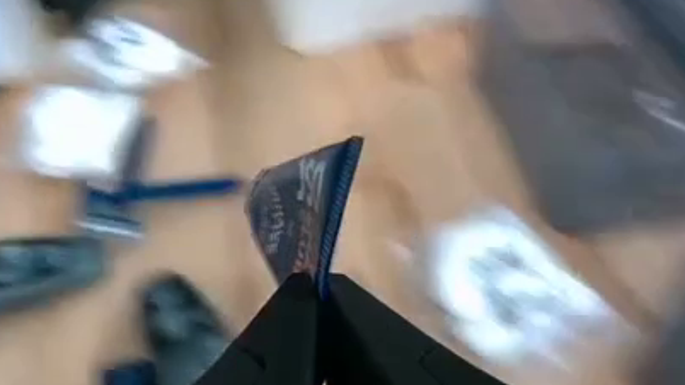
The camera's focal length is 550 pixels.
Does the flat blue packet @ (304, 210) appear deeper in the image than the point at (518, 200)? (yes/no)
no
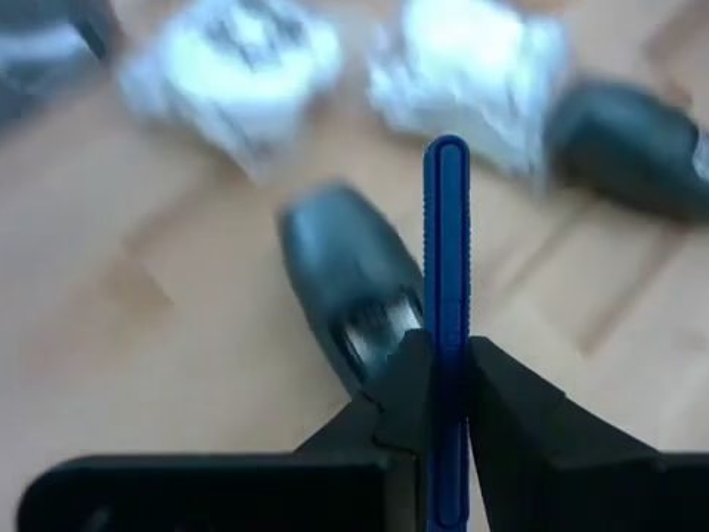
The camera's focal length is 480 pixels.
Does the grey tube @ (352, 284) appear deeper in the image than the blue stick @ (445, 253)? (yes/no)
yes
